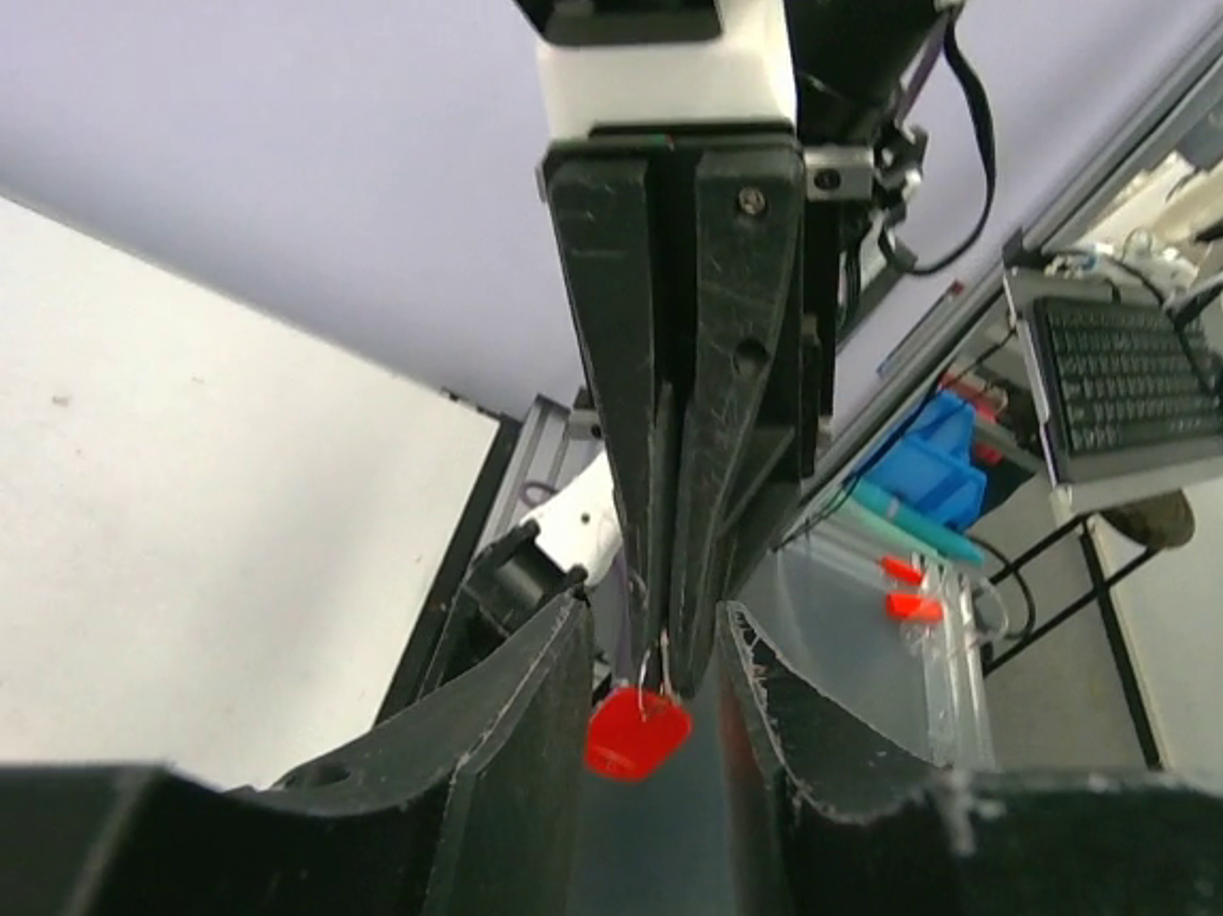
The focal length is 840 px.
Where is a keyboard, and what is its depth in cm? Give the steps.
Pixel: (1134, 412)
Opposite edges: (1116, 305), (1140, 469)
Size in pixels = √((1140 - 1116)² + (469 - 305)²) = 166 px
Real size ≈ 14.0 cm
Depth = focal length · real size / size in pixels = 840 · 14.0 / 166 = 70.8 cm
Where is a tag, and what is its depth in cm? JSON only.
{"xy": [636, 727], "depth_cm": 21.4}
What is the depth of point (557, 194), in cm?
18.8
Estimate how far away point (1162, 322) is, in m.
0.745
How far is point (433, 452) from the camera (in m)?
0.790
